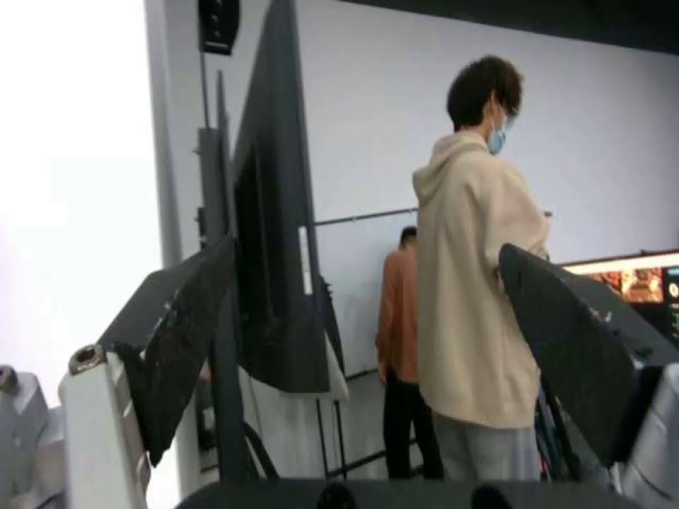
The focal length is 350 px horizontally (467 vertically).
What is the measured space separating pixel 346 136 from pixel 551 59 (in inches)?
109.04

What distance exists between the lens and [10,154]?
0.47 meters

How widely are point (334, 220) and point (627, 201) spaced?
374.6cm

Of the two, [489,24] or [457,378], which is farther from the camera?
[489,24]

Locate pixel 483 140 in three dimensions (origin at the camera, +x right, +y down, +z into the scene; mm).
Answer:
(495, -299, 1197)

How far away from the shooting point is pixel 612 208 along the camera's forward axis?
4117mm

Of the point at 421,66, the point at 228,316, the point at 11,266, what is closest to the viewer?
the point at 11,266

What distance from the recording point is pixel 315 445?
8.987ft

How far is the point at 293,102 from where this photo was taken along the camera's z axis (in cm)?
57.6

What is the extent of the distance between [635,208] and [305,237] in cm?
513.6

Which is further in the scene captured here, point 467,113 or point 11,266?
point 467,113

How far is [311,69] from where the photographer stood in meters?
3.03

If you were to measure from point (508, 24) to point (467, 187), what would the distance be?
3614 mm

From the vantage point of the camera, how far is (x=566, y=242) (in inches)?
149.85

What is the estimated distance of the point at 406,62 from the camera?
11.111 feet

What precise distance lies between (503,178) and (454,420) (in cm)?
63.7

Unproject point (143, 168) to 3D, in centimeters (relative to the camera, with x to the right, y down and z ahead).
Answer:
(-31.2, -10.2, 53.9)

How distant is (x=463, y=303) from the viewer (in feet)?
3.59

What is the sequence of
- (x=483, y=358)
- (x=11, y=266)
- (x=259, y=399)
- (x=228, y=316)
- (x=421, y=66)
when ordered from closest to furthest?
(x=11, y=266) < (x=228, y=316) < (x=483, y=358) < (x=259, y=399) < (x=421, y=66)

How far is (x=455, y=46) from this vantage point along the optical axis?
359.9cm

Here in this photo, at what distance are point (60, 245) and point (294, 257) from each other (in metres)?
0.34

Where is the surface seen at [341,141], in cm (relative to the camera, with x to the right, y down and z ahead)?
(0.2, -76.1, 307.4)
